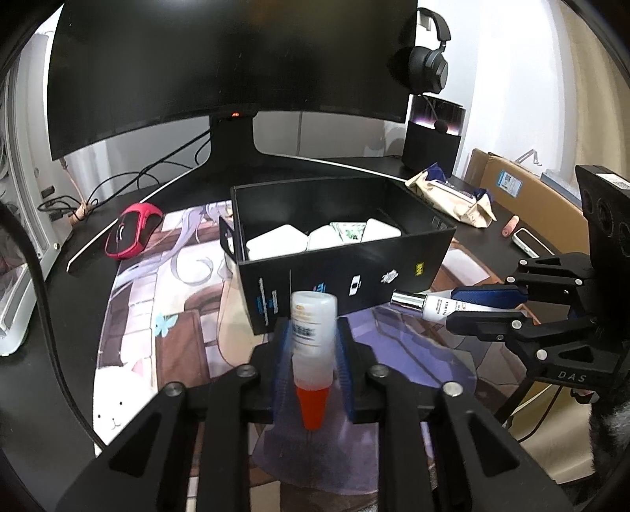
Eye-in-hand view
How much more distant than the white glue bottle located at [313, 335] is the red mouse located at [132, 230]?
Answer: Roughly 119 millimetres.
Where along the depth axis is the curved monitor located at [221, 67], counting from the camera?
Answer: Roughly 223 millimetres.
Camera distance of the tube located at [425, 305]?
Answer: Roughly 153 millimetres.
Find the distance between the curved monitor located at [221, 67] and the illustrated desk mat located at [165, 315].
Answer: Roughly 305 millimetres.
Tell me how far into the scene the black box located at [354, 276] sits, measured from the camera.
Answer: Roughly 167 millimetres.
How much distance separates the camera from the paper packet located at [453, 197]?
Answer: Roughly 361 millimetres.
How much further from the lens than the illustrated desk mat located at [165, 315] is the spot at [232, 124]?
Answer: Roughly 215 millimetres.
Of the two, the spot at [144, 162] and the spot at [449, 257], which is closest to the camera?
Answer: The spot at [449, 257].
